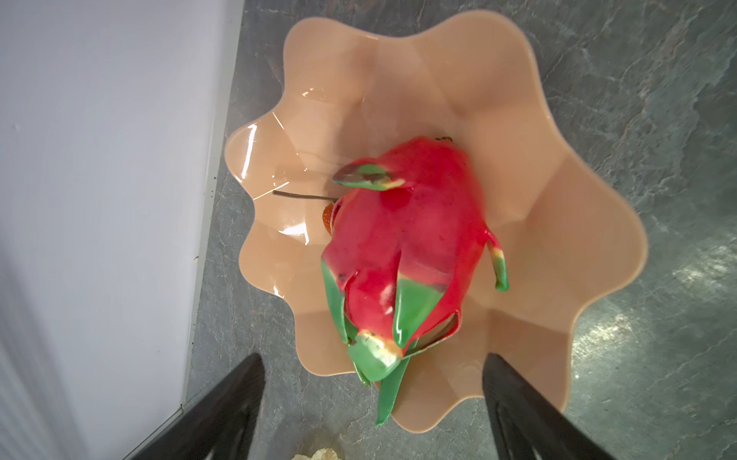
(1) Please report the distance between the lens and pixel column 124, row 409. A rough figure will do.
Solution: Approx. 53 centimetres.
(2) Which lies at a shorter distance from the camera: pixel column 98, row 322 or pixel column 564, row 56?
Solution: Pixel column 564, row 56.
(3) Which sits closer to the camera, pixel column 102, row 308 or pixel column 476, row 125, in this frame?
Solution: Pixel column 476, row 125.
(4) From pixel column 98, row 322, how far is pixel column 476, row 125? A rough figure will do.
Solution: Approx. 51 centimetres.
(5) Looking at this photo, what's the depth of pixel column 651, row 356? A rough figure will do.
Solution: Approx. 17 centimetres.
